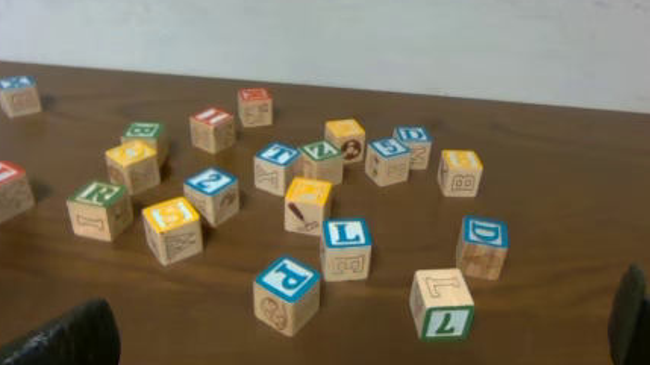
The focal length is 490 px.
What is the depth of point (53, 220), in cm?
36.6
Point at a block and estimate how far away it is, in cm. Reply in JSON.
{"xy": [290, 280], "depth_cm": 28.6}
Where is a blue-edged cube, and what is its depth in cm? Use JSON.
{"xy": [346, 240], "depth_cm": 32.3}
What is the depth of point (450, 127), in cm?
55.1
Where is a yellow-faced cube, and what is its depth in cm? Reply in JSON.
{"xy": [171, 218], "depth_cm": 33.0}
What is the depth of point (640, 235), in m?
0.41
